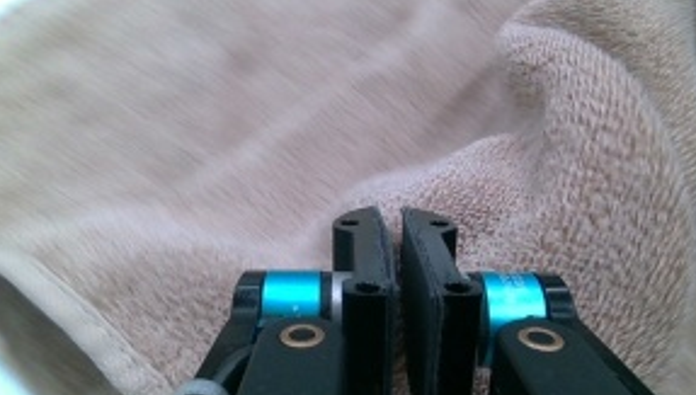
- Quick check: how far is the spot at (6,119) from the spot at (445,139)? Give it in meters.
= 0.200
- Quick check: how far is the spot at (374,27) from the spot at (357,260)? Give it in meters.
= 0.222
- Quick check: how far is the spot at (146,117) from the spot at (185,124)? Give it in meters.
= 0.020
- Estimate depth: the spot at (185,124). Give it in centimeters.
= 23.8
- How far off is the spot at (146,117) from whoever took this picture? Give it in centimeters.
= 24.2
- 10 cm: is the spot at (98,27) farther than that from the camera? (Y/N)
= Y.
